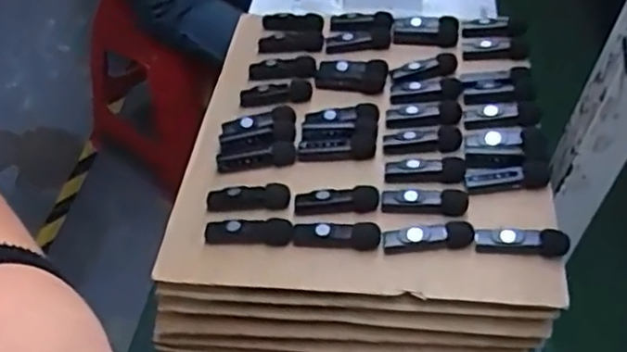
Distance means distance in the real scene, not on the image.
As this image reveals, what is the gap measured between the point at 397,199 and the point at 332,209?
0.051 meters

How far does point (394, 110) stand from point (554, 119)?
0.131m

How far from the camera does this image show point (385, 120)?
0.573m

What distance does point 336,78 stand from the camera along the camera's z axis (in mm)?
613

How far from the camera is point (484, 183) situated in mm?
511

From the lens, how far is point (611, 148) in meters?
0.500

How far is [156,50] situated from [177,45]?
0.078 meters

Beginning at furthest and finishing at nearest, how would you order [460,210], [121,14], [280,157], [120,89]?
[120,89], [121,14], [280,157], [460,210]

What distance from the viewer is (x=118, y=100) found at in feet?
6.308

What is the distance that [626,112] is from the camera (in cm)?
47.1

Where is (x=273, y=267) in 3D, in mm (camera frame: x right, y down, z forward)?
(-29, 67, 482)

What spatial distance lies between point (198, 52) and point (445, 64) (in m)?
0.868

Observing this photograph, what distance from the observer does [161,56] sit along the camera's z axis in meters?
1.471

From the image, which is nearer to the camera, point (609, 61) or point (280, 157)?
point (609, 61)

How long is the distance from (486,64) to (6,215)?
45.1 centimetres

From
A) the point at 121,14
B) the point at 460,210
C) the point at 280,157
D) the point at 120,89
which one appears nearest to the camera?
the point at 460,210

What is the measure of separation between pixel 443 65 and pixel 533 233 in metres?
0.209

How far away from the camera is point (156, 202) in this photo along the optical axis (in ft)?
5.655

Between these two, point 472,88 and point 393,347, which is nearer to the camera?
point 393,347

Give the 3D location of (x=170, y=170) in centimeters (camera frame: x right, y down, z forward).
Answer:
(-36.7, -1.3, 169.1)

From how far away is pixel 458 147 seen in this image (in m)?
0.545

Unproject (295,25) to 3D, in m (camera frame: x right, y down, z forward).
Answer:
(-0.019, -0.156, 0.684)

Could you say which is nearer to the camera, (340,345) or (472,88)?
(340,345)
